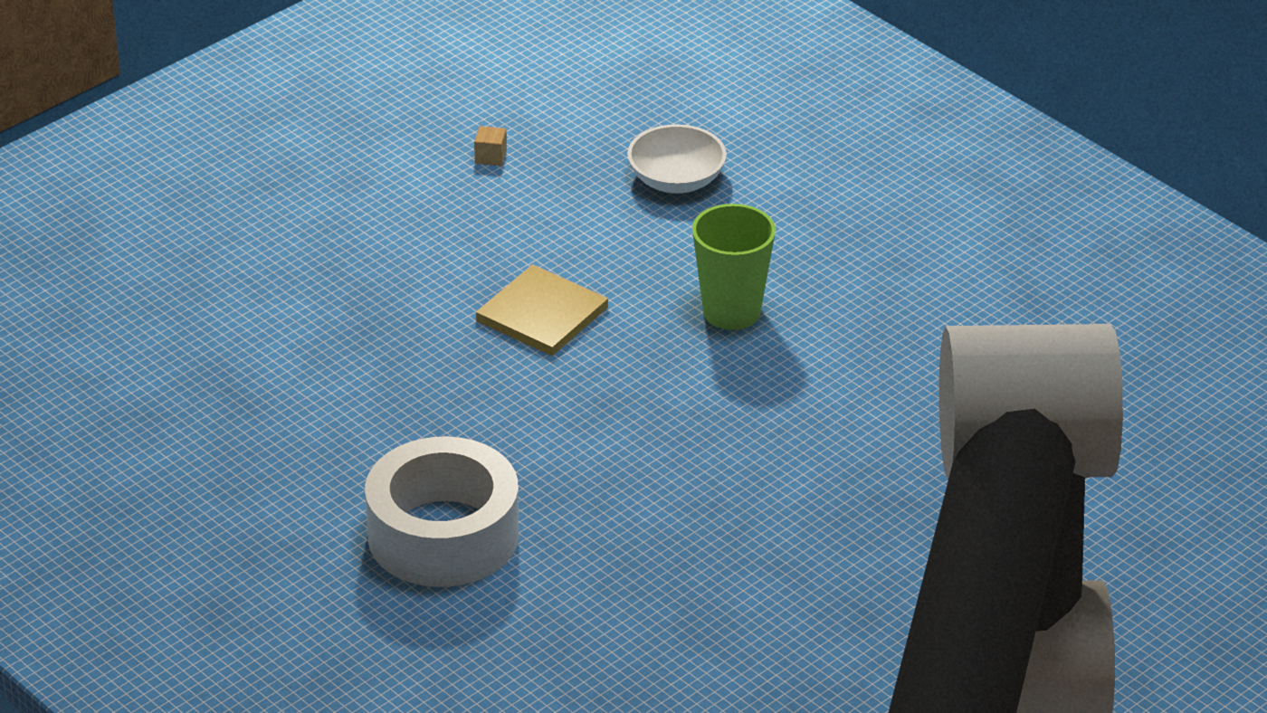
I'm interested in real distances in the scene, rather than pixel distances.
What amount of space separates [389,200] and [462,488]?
0.381 metres

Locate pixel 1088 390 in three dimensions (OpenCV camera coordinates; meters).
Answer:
(0.287, 0.021, 2.343)

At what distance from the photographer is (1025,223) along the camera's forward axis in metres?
3.036

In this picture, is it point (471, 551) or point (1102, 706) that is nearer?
point (1102, 706)

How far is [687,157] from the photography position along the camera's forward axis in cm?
309.6

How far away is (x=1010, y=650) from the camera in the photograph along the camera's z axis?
2.255 meters

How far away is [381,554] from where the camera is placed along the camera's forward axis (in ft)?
8.883

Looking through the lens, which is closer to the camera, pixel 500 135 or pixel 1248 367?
pixel 1248 367

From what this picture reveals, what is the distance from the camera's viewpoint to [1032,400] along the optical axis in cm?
234.2

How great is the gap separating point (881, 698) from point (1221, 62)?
188.5 centimetres

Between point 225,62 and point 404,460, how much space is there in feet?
1.990

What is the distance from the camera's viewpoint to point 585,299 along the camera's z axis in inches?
115.86

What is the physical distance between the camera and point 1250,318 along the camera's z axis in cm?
294.2

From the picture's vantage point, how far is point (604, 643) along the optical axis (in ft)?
8.709

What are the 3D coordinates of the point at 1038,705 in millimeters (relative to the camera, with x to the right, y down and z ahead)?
(261, 225, 2398)

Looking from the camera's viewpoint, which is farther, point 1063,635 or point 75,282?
point 75,282

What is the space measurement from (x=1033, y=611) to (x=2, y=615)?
803 millimetres
